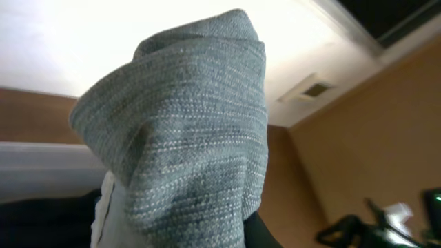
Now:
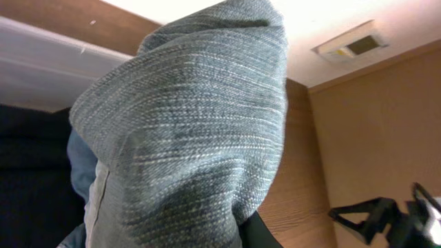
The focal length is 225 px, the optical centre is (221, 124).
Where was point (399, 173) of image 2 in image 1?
[381, 189]
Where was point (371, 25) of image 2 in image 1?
[314, 76]
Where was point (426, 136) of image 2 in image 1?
[392, 152]
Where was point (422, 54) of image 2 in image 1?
[366, 86]
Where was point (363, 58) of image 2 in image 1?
[321, 98]
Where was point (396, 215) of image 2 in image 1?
[361, 227]
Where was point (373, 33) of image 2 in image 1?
[319, 81]
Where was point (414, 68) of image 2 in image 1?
[364, 98]
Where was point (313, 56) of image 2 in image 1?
[280, 105]
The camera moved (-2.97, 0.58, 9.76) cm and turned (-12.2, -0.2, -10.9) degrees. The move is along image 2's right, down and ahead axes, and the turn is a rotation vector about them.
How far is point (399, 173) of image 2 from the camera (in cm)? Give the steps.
Same point in image 1: (381, 189)
Lens distortion: small
With the camera's turn undone = (381, 189) rotated by (12.2, 0.2, 10.9) degrees = (364, 167)
Disparity in x = 364 - 399 = -35 px
Pixels from centre = 364 - 221 = 143 px
Depth = (focal length * move right - pixels from centre * move ahead) / disparity = (225 * (-2.97) - 143 * 9.76) / (-35) = (-668.25 - 1395.68) / (-35) = -2063.93 / (-35) = 59.0 cm
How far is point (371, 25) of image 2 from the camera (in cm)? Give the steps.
Same point in image 1: (314, 76)
Lens distortion: small
With the camera's turn undone = (314, 76) rotated by (12.2, 0.2, 10.9) degrees = (333, 43)
Disparity in x = 333 - 371 = -38 px
Pixels from centre = 333 - 221 = 112 px
Depth = (focal length * move right - pixels from centre * move ahead) / disparity = (225 * (-2.97) - 112 * 9.76) / (-38) = (-668.25 - 1093.12) / (-38) = -1761.37 / (-38) = 46.4 cm
